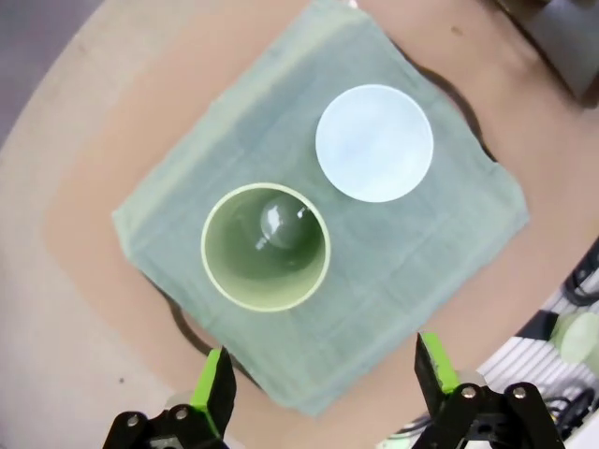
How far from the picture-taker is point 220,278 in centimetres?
23.4

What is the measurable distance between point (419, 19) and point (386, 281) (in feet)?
1.050

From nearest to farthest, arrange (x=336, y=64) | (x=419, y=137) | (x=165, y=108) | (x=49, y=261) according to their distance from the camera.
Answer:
(x=419, y=137)
(x=336, y=64)
(x=165, y=108)
(x=49, y=261)

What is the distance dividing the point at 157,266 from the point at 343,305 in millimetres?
226

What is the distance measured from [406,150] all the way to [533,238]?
0.228 metres

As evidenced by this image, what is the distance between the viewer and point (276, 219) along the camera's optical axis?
37.8 cm

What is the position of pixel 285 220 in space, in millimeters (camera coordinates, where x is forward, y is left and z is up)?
(378, 15, 11)

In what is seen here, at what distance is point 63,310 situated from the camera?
1.651 ft

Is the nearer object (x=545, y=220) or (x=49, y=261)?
(x=545, y=220)

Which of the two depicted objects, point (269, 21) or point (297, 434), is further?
point (297, 434)

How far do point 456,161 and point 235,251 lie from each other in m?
0.258

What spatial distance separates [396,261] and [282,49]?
27.7 centimetres

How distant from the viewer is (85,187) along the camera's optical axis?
39.3 cm

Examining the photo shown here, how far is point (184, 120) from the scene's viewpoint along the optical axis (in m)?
0.374

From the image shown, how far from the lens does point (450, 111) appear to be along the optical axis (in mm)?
334

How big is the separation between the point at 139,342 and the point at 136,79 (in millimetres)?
354

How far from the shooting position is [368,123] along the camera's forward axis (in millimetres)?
309

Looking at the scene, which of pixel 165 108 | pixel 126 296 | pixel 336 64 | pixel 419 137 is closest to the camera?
pixel 419 137

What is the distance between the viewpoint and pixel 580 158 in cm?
34.8

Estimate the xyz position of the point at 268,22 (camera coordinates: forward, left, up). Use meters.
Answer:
(0.350, 0.037, 0.246)

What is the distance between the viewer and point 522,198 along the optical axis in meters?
0.343

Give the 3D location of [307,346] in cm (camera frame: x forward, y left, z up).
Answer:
(39.4, -1.0, -14.0)

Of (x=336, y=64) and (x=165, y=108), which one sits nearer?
(x=336, y=64)
